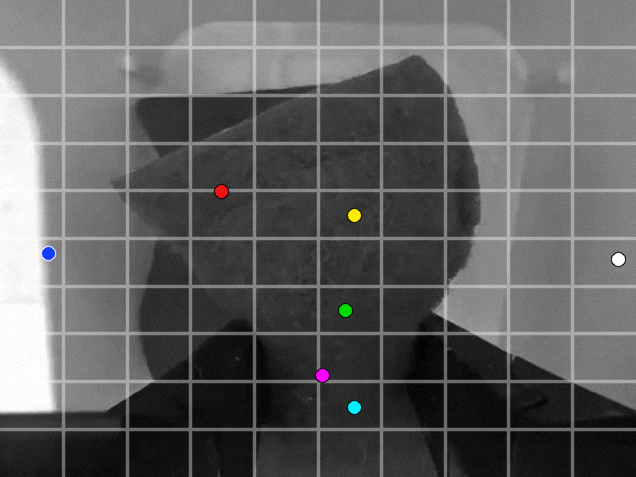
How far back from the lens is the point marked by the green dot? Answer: 0.082 meters
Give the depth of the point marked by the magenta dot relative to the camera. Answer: 0.086 meters
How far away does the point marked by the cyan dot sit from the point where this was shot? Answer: 0.089 meters
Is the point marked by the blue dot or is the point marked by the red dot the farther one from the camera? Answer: The point marked by the blue dot
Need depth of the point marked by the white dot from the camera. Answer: 0.165 meters
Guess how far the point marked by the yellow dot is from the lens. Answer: 0.080 meters
